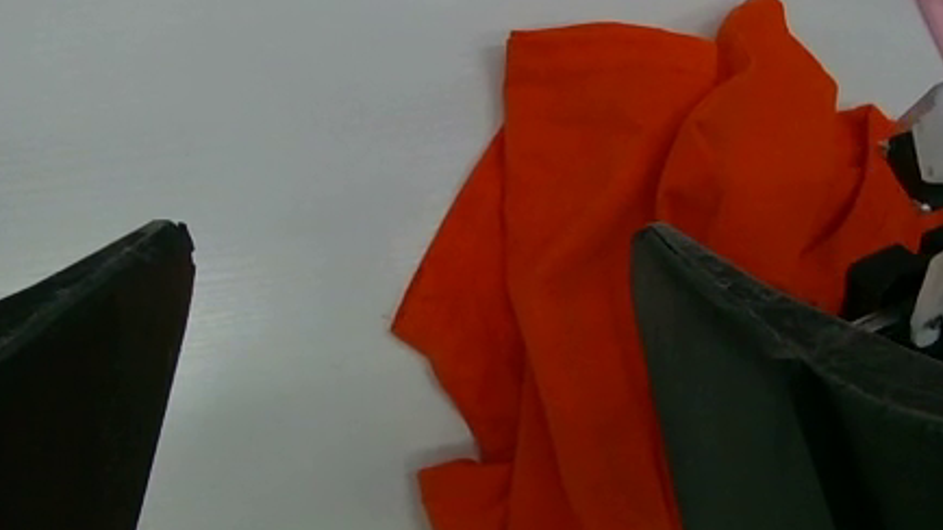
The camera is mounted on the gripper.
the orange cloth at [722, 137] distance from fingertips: 26.3 centimetres.
